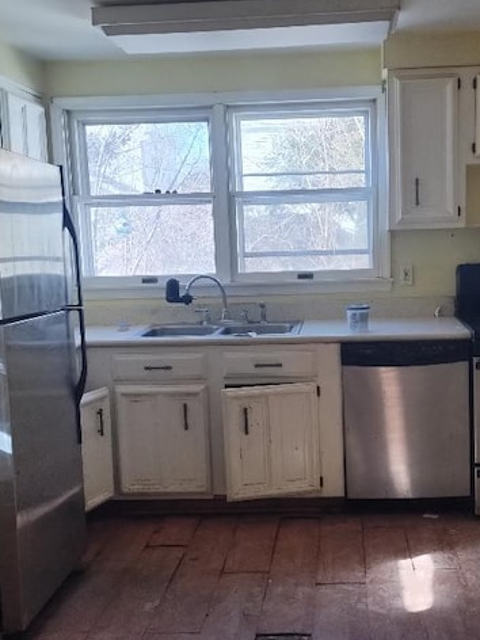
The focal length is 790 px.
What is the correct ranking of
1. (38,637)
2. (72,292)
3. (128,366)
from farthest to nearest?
(128,366) > (72,292) > (38,637)

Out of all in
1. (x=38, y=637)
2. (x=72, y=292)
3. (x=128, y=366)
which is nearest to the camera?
(x=38, y=637)

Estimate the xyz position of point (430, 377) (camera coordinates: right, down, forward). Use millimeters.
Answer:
(899, 272, 3671)

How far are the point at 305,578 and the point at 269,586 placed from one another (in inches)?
6.3

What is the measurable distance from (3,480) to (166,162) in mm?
2371

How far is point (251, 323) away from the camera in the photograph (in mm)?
4314

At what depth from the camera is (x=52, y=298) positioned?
3016 mm

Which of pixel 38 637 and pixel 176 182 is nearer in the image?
pixel 38 637

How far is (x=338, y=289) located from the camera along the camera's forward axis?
435 centimetres

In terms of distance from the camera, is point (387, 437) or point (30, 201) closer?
point (30, 201)

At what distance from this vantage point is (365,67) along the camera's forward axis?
4239mm

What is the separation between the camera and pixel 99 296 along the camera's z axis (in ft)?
14.9

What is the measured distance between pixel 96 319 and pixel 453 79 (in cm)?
229

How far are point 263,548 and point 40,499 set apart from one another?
1091 millimetres

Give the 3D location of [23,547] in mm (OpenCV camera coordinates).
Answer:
(-726, 767, 2702)

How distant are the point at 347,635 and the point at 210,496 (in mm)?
1403

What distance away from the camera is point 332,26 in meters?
3.49

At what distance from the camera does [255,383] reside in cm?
383

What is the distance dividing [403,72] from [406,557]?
2.31 meters

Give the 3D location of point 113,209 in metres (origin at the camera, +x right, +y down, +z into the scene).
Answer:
(-0.71, -0.62, 4.57)

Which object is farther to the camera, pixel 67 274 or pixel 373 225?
pixel 373 225

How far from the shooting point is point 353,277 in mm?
4335

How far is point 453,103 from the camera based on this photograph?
3867 millimetres
